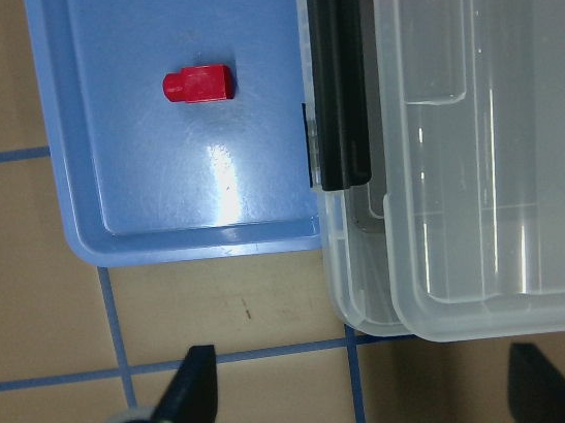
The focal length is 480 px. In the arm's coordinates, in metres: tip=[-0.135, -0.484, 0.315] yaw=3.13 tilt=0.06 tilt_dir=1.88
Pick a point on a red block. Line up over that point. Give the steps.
Red block: at (199, 84)
Where the gripper would land: (343, 229)
Gap right in the picture ~ -0.121 m
Gap up in the picture ~ 0.098 m
Picture right, in the arm's axes = (cos(yaw), sin(yaw)) = (cos(3.13), sin(3.13)) = (-1.000, 0.012)
Picture up, in the arm's axes = (-sin(yaw), cos(yaw)) = (-0.012, -1.000)
Move = gap right * picture right + gap up * picture up = -0.121 * (-1.000, 0.012) + 0.098 * (-0.012, -1.000) = (0.120, -0.099) m
New position = tip + move = (-0.135, -0.484) + (0.120, -0.099) = (-0.015, -0.583) m
Distance to move = sqrt(0.120**2 + (-0.099)**2) = 0.156 m
Lined up already (within 0.02 m)? 0.156 >= 0.02, so no
